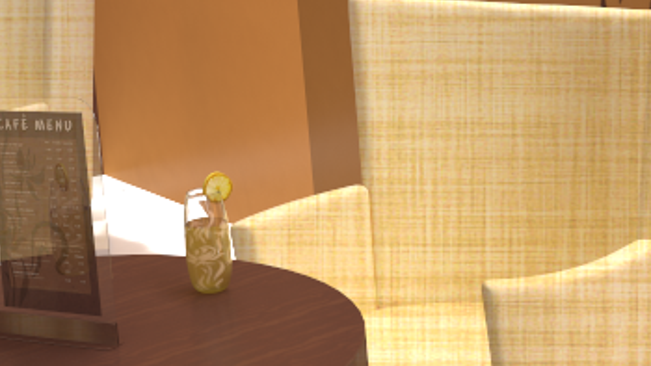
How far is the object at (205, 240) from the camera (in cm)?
240.9
